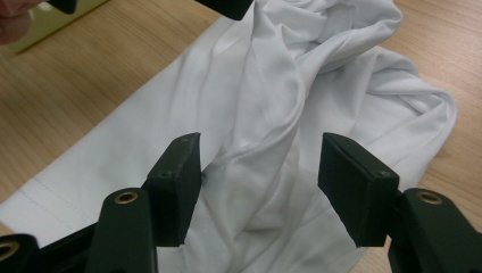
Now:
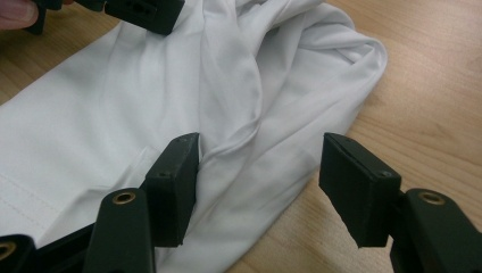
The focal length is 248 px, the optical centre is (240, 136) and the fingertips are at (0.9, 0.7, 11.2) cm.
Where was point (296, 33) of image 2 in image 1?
[364, 78]
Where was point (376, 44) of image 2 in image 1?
[445, 96]
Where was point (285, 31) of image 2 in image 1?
[354, 75]
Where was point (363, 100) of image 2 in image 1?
[433, 157]
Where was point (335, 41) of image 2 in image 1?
[400, 88]
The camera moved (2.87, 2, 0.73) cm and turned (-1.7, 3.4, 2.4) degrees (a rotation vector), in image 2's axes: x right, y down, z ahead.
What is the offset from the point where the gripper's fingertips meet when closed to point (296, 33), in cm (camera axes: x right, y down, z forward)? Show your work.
In image 1: (364, 78)
Lens distortion: small
Without the rotation = (364, 78) rotated by (1.7, -3.4, -2.4) degrees = (344, 67)
Shift in x = 344 - 296 = 48 px
Pixels from centre = 344 - 240 = 104 px
Depth = (focal length * move right - pixels from centre * move ahead) / shift = (248 * 2.87 - 104 * 0.73) / 48 = (711.76 - 75.92) / 48 = 635.84 / 48 = 13.2 cm
Right of the camera = (x - centre x) * depth / focal length = (296 - 240) * 13.2 / 248 = 3.0 cm
Down from the camera = (y - centre y) * depth / focal length = (33 - 136) * 13.2 / 248 = -5.5 cm
Offset = (right, down, depth) - fingertips = (3.0, -5.5, 13.2) - (0.9, 0.7, 11.2) = (2.1, -6.2, 2.0) cm
Would the fingertips close on that exact spot? no
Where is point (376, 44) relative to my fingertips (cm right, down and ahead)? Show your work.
In image 1: (445, 96)
Lens distortion: small
Without the rotation = (445, 96) rotated by (1.7, -3.4, -2.4) degrees = (421, 82)
Shift in x = 421 - 376 = 45 px
Pixels from centre = 421 - 240 = 181 px
Depth = (focal length * move right - pixels from centre * move ahead) / shift = (248 * 2.87 - 181 * 0.73) / 45 = (711.76 - 132.13) / 45 = 579.63 / 45 = 12.9 cm
Right of the camera = (x - centre x) * depth / focal length = (376 - 240) * 12.9 / 248 = 7.1 cm
Down from the camera = (y - centre y) * depth / focal length = (44 - 136) * 12.9 / 248 = -4.8 cm
Offset = (right, down, depth) - fingertips = (7.1, -4.8, 12.9) - (0.9, 0.7, 11.2) = (6.2, -5.5, 1.7) cm
Would the fingertips close on that exact spot? no
